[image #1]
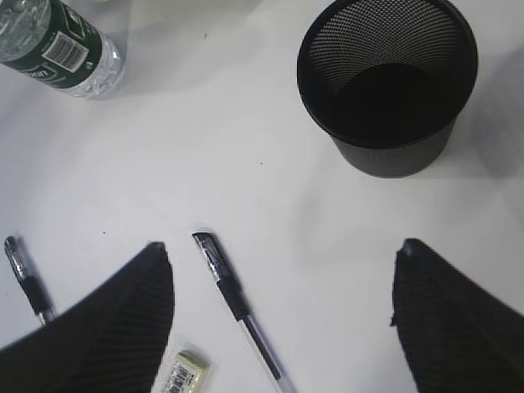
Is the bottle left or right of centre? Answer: left
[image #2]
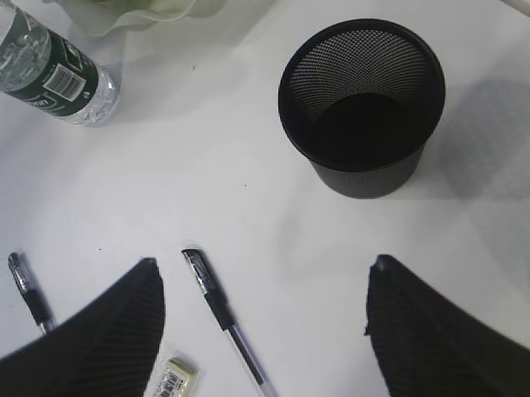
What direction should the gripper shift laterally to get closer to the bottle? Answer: left
